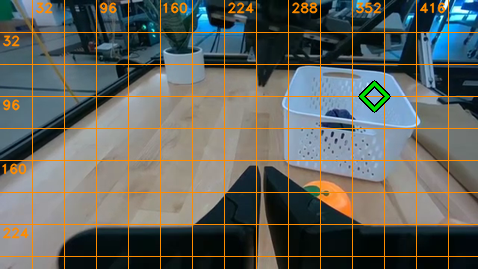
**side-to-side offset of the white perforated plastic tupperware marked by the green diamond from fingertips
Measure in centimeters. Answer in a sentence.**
For the fingers to line up with the white perforated plastic tupperware marked by the green diamond, the hand should shift 22.3 cm to the right.

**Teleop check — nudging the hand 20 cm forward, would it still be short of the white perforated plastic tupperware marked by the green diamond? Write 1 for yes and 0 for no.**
1

